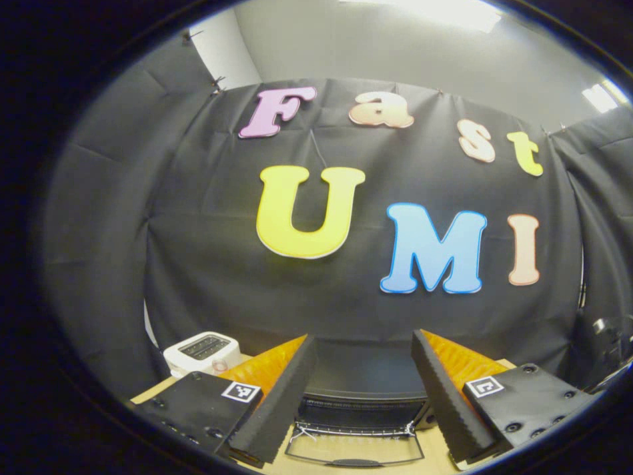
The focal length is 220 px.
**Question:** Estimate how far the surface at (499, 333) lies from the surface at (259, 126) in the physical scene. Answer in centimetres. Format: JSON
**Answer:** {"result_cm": 131.2}

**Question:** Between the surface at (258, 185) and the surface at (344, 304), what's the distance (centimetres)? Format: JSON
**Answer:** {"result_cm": 51.9}

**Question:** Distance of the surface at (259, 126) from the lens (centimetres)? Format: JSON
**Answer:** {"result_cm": 74.9}

